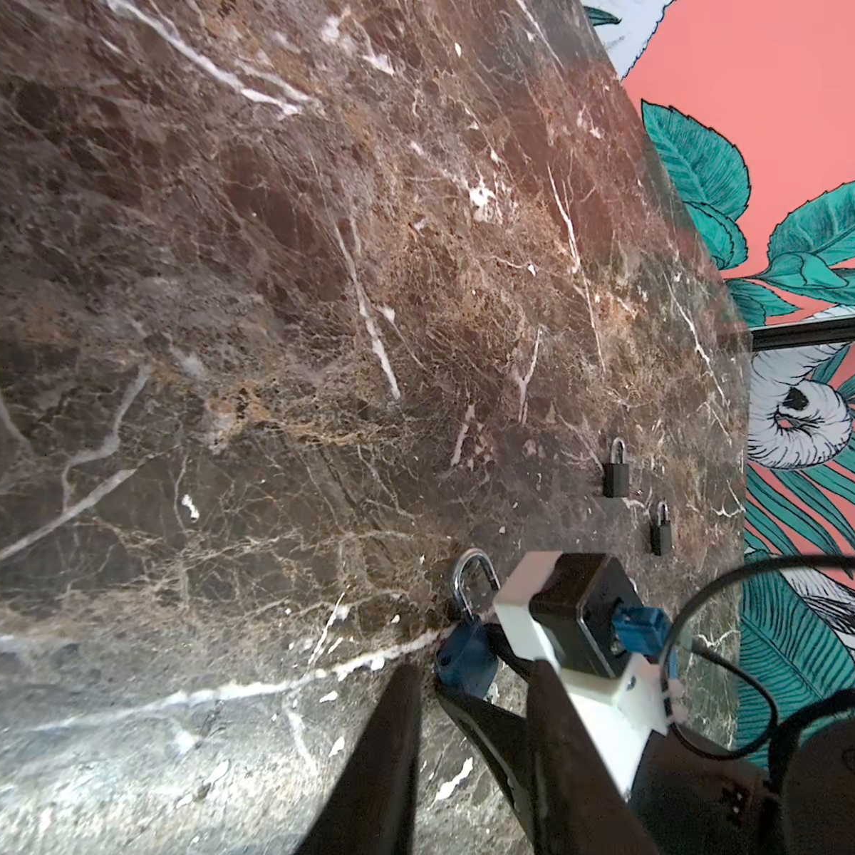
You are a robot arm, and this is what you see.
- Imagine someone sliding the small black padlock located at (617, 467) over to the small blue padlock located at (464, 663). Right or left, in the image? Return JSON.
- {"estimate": "left"}
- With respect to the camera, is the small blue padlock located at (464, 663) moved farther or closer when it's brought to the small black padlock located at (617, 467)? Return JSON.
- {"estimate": "farther"}
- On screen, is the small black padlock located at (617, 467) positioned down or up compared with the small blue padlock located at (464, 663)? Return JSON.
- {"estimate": "up"}
